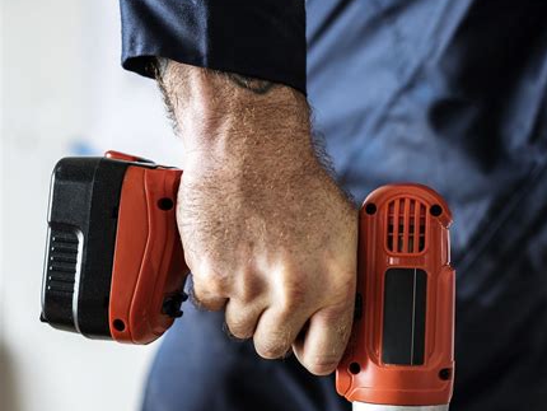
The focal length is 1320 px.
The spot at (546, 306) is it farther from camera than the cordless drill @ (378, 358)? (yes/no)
yes
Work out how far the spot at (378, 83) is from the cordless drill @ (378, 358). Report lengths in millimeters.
roughly 323 mm
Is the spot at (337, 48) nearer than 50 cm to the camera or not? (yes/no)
no
